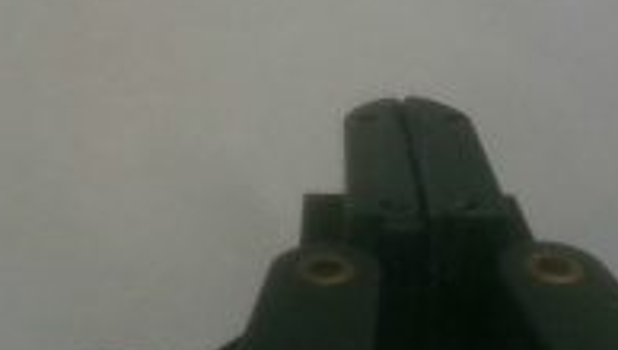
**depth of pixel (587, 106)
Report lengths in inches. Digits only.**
6.9

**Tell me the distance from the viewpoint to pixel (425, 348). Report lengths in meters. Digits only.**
0.082

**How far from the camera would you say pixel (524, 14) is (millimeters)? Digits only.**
183

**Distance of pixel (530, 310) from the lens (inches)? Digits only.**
2.6

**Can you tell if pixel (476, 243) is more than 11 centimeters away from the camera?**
No

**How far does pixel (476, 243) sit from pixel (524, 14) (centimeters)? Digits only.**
12.1

